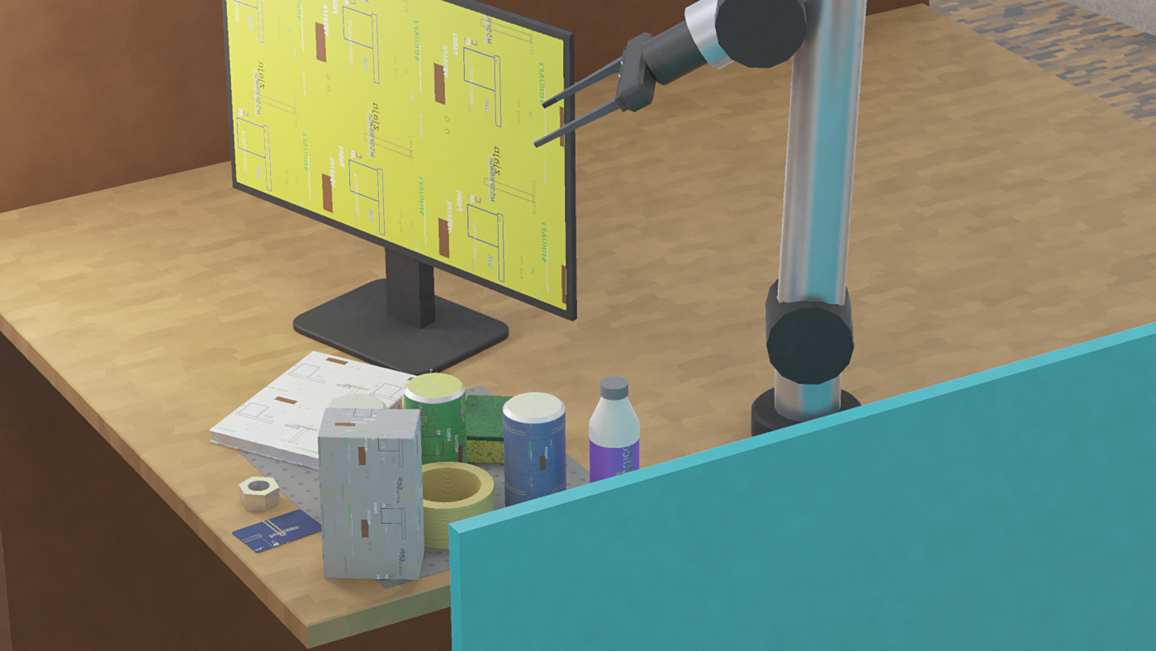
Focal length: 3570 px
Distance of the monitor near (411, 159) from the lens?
About 4.09 metres
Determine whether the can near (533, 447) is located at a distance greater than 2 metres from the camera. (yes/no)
Yes
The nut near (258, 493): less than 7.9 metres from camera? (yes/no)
Yes
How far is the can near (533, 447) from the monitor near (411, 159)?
About 0.48 metres
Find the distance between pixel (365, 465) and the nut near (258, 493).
About 0.23 metres
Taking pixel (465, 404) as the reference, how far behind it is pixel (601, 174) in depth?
About 0.79 metres
